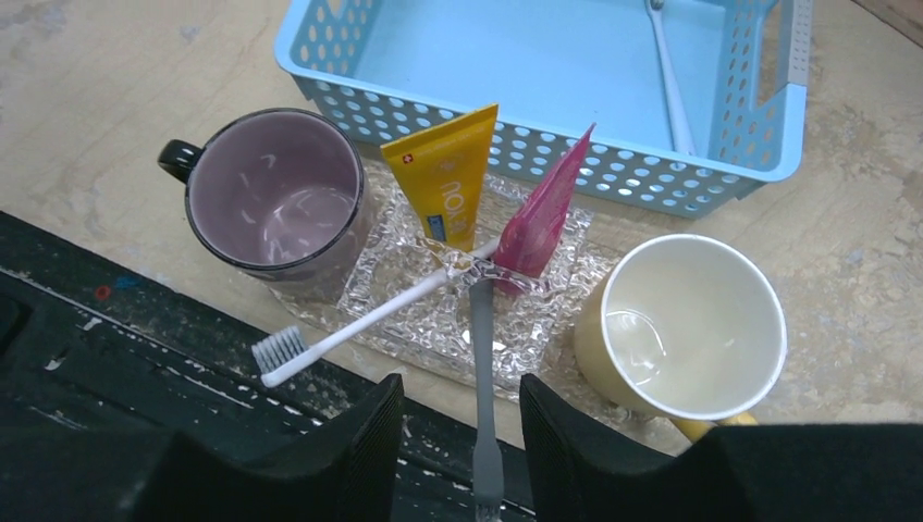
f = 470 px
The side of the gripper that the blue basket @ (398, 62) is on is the left.
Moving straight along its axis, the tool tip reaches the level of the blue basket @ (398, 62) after 0.287 meters.
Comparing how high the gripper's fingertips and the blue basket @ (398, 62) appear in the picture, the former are lower.
